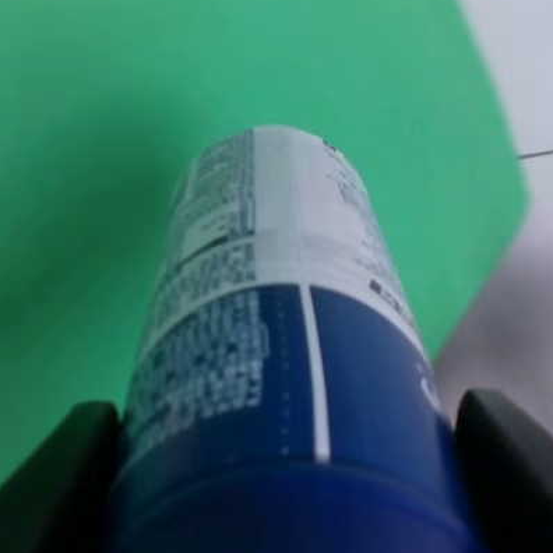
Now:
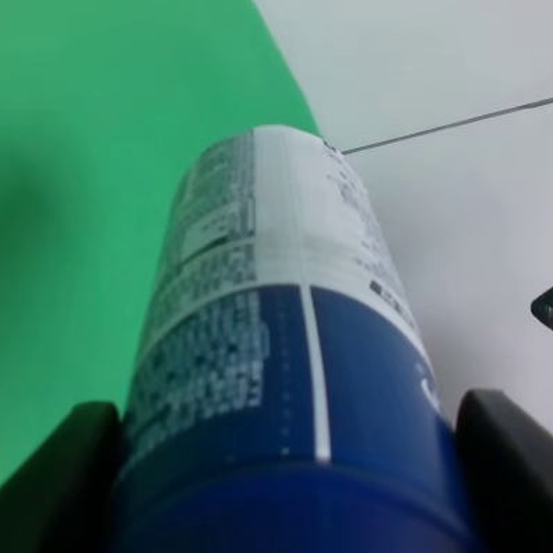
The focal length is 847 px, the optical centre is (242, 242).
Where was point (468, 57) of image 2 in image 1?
out of view
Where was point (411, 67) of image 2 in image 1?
out of view
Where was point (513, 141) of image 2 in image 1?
out of view
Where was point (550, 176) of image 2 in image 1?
out of view
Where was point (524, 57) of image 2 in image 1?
out of view
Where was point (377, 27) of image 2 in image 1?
out of view
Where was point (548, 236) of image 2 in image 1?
out of view
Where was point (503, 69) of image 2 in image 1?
out of view
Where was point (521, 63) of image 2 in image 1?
out of view
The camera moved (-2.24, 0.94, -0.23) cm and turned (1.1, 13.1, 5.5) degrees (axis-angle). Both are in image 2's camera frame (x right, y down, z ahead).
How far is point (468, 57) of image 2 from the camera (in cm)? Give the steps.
In image 1: out of view, so can't triangulate
Depth ~ 53.8 cm
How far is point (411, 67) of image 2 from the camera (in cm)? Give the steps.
In image 1: out of view, so can't triangulate
Depth ~ 55.3 cm
